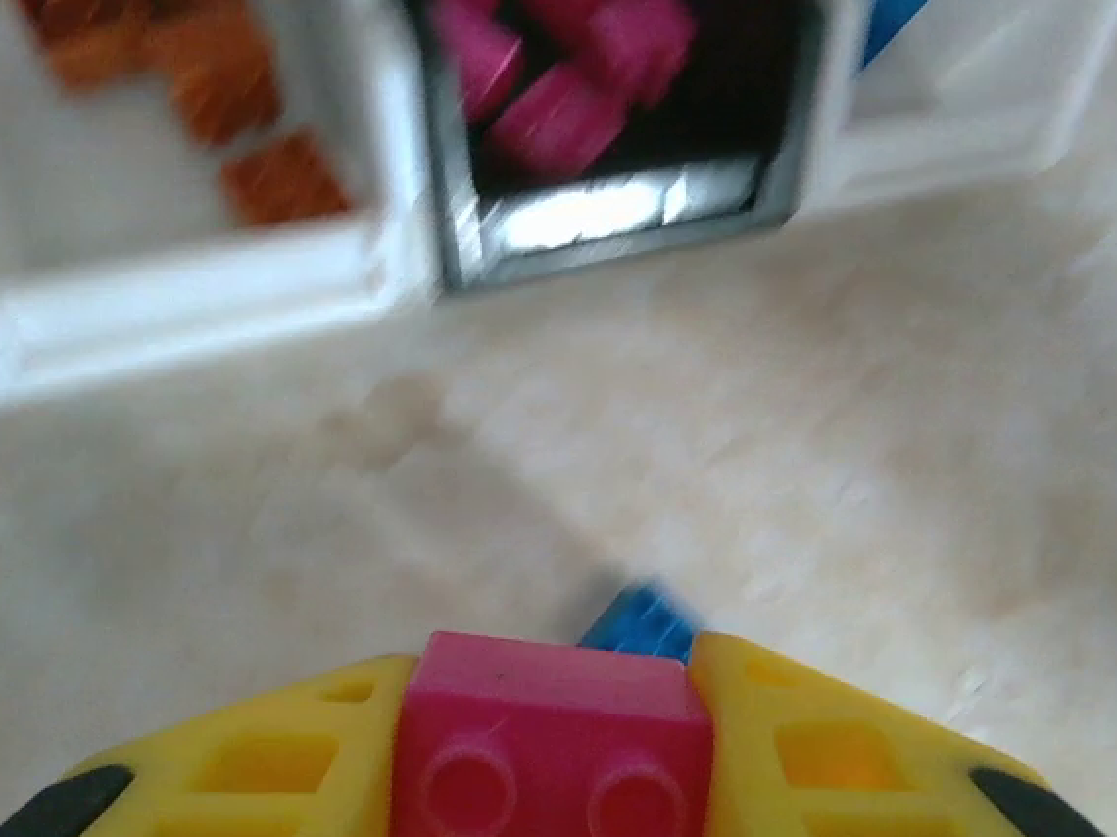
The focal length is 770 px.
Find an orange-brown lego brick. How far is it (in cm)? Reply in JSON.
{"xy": [283, 183], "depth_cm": 22.4}
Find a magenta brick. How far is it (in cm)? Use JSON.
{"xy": [557, 126], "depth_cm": 24.9}
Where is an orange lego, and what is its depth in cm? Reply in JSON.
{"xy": [87, 18], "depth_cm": 22.3}
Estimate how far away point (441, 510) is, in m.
0.23
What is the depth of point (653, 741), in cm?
7.2
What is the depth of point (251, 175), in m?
0.22
